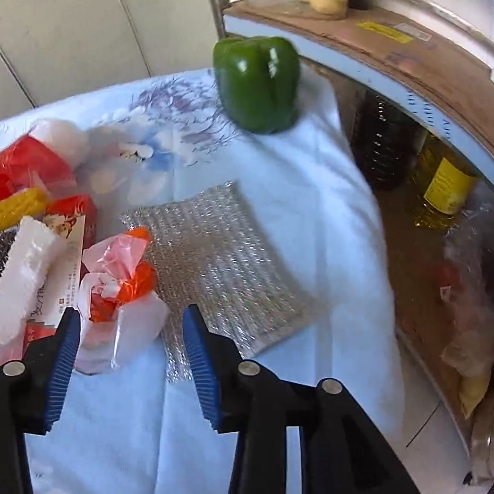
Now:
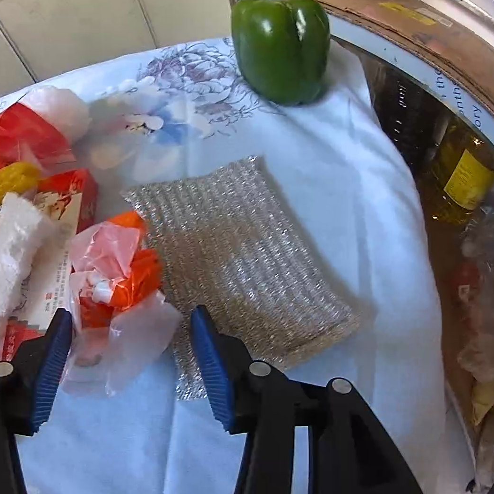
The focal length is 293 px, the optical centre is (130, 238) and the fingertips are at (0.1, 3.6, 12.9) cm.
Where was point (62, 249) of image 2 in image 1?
[71, 262]
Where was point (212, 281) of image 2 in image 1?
[192, 286]
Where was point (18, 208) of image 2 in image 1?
[34, 229]
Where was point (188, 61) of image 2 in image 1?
[175, 92]
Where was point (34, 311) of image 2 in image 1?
[49, 313]
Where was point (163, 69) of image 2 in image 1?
[152, 99]
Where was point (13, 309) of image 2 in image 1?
[31, 313]
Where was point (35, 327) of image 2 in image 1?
[51, 327]
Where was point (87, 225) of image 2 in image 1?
[92, 241]
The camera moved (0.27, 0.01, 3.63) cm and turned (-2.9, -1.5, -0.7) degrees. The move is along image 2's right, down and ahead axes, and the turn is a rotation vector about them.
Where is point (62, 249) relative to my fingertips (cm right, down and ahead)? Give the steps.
Match in image 1: (71, 262)
Lens distortion: small
Corrected for the turn = (71, 262) rotated by (2.9, 1.5, 0.7) degrees = (79, 246)
Parallax in x = 79 - 62 = 17 px
Pixels from centre = 79 - 130 = -51 px
Depth = (focal length * move right - pixels from centre * move ahead) / parallax = (293 * 0.27 - (-51) * 3.63) / 17 = (79.11 - (-185.13)) / 17 = 264.24 / 17 = 15.5 cm
Right of the camera = (x - centre x) * depth / focal length = (62 - 130) * 15.5 / 293 = -3.6 cm
Down from the camera = (y - centre y) * depth / focal length = (249 - 238) * 15.5 / 293 = 0.6 cm
From the fingertips = (right, down, depth) - fingertips = (-3.6, 0.6, 15.5) - (0.1, 3.6, 12.9) = (-3.7, -3.0, 2.6) cm
Between the fingers? no
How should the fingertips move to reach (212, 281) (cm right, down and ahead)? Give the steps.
Match in image 1: (192, 286)
Lens distortion: small
Corrected for the turn = (192, 286) rotated by (2.9, 1.5, 0.7) degrees = (199, 272)
Parallax in x = 199 - 212 = -13 px
Pixels from centre = 199 - 130 = 69 px
Depth = (focal length * move right - pixels from centre * move ahead) / parallax = (293 * 0.27 - 69 * 3.63) / (-13) = (79.11 - 250.47) / (-13) = -171.36 / (-13) = 13.2 cm
Right of the camera = (x - centre x) * depth / focal length = (212 - 130) * 13.2 / 293 = 3.7 cm
Down from the camera = (y - centre y) * depth / focal length = (281 - 238) * 13.2 / 293 = 1.9 cm
From the fingertips = (right, down, depth) - fingertips = (3.7, 1.9, 13.2) - (0.1, 3.6, 12.9) = (3.6, -1.7, 0.3) cm
Between the fingers? maybe
